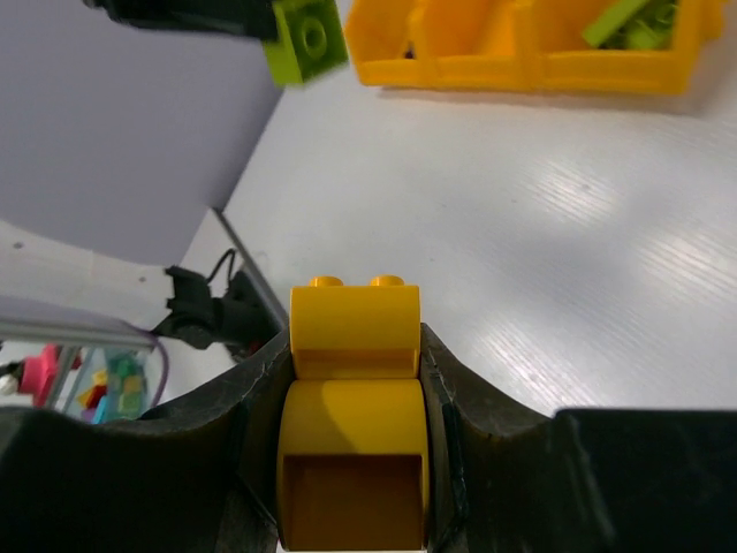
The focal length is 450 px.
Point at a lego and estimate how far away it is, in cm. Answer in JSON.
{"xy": [311, 46], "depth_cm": 19.1}
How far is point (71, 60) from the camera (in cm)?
62.0
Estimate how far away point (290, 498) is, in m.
0.10
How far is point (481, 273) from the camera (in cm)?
41.7
